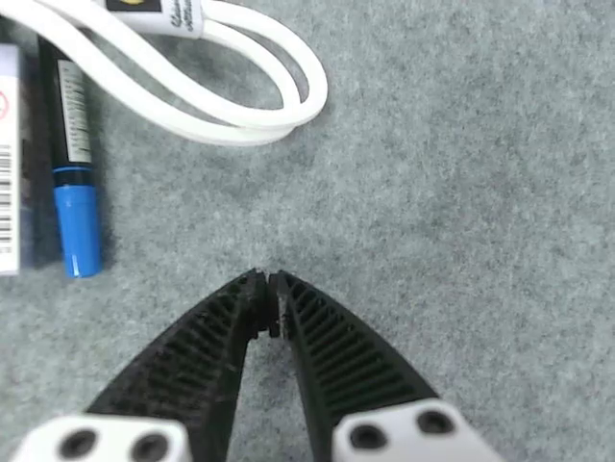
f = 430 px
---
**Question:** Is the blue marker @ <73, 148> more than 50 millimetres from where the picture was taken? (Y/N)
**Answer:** Y

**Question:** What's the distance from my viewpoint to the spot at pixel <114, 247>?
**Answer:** approximately 136 millimetres

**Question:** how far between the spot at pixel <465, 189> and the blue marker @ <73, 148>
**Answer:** approximately 132 millimetres

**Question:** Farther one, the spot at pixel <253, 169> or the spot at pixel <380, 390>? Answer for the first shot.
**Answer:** the spot at pixel <253, 169>

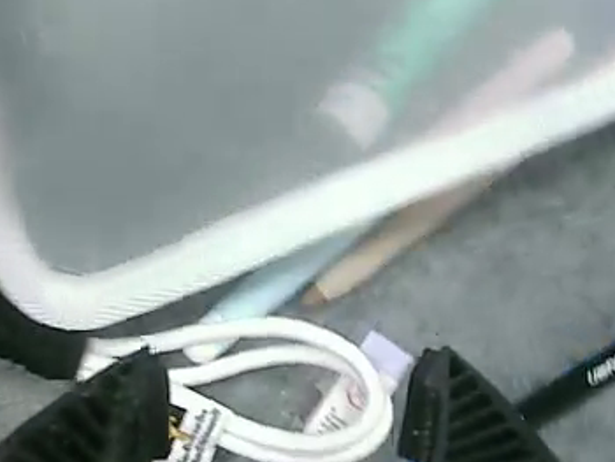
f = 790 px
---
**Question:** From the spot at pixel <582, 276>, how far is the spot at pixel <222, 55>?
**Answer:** approximately 127 millimetres

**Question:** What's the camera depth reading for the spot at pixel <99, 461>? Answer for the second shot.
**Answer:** approximately 104 millimetres

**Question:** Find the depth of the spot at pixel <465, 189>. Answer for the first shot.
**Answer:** approximately 163 millimetres

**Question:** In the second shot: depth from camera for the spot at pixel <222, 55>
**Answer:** approximately 226 millimetres

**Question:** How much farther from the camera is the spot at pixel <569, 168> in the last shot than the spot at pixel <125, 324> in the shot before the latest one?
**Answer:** 109 millimetres

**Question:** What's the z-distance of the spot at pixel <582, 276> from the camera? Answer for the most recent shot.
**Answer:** approximately 248 millimetres

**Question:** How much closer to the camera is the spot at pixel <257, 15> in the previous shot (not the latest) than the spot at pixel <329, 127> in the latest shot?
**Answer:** 91 millimetres

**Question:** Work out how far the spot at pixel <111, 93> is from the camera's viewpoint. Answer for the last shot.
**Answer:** approximately 221 millimetres

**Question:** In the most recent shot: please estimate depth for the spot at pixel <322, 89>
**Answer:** approximately 231 millimetres

